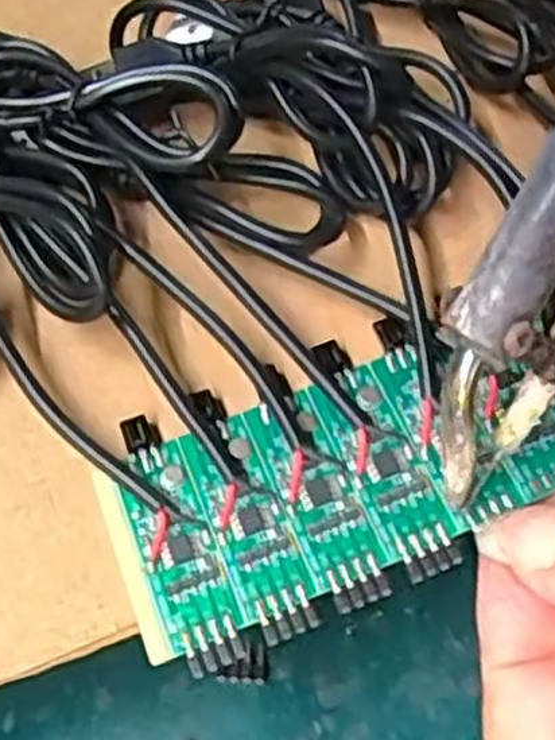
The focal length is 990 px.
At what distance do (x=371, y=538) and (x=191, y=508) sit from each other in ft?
0.108

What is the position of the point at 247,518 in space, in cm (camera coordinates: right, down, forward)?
(-0.6, 2.6, 18.4)

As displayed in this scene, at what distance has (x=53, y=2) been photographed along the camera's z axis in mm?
262

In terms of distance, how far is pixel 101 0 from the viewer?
0.852ft

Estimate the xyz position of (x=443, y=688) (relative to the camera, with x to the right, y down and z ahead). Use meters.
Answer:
(0.032, 0.061, 0.204)

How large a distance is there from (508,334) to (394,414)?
0.037 m

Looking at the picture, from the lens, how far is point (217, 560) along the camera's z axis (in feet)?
0.594

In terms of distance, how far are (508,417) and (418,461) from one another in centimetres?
1.9

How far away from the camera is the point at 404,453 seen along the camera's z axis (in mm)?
188

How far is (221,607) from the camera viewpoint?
0.177m

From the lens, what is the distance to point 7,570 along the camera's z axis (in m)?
0.184

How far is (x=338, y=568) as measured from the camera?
179 mm

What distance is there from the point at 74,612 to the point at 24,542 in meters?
0.017

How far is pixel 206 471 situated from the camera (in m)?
0.189

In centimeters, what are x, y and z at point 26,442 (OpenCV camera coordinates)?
(-4.9, 1.4, 19.6)

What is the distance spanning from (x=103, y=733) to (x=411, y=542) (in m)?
0.074

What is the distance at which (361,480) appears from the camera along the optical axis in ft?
0.613
